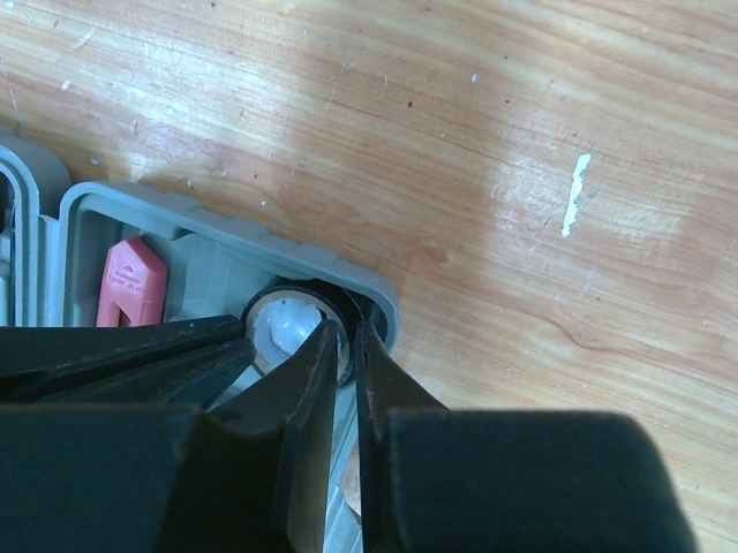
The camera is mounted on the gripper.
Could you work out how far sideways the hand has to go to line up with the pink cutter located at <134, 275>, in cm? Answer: left by 7.9
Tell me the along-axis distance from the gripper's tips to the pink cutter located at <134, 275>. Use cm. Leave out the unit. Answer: 2.5
